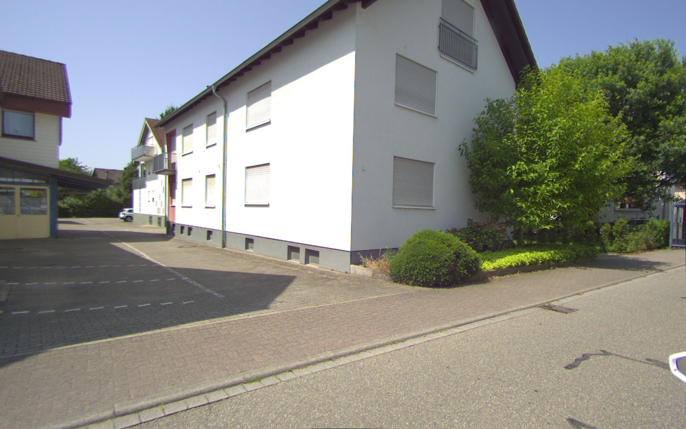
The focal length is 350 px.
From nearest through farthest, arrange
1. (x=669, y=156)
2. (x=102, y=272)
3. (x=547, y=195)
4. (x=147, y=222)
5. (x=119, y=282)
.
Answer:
(x=119, y=282)
(x=102, y=272)
(x=547, y=195)
(x=669, y=156)
(x=147, y=222)

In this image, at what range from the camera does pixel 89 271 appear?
8997 mm

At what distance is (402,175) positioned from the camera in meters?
10.1

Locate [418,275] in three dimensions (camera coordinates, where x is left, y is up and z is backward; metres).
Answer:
(-1.48, -1.14, -7.19)

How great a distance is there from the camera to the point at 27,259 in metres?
11.0

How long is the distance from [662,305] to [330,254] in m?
6.80

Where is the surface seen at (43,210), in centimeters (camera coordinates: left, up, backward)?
(1449, 31, -1686)

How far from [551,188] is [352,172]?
5.61 meters

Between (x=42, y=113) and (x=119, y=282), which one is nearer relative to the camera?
(x=119, y=282)

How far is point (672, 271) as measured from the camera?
32.0 feet

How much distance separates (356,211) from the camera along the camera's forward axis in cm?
895

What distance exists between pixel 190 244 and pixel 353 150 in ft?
35.9

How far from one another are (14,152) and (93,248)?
22.5 feet

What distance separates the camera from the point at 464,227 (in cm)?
1102

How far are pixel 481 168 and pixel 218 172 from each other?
1078cm

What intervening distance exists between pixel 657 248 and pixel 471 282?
1371 centimetres

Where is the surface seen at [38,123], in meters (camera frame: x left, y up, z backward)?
(14.41, 4.22, -16.51)

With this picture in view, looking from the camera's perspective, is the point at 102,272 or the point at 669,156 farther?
the point at 669,156

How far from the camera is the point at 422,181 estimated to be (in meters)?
10.7

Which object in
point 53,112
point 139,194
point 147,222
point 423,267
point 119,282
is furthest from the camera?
point 139,194

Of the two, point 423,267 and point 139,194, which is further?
point 139,194

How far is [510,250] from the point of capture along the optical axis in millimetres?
10177

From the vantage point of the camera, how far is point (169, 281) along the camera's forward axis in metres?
7.79
